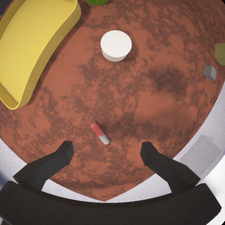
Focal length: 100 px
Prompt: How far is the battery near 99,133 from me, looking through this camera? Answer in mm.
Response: 159 millimeters

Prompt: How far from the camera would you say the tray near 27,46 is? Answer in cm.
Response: 11 centimeters

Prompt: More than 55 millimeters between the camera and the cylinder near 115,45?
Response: yes

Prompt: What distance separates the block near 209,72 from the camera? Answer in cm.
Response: 13 centimeters

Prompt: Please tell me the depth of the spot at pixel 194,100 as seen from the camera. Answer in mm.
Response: 160 millimeters

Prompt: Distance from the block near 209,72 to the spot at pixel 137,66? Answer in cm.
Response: 16 centimeters

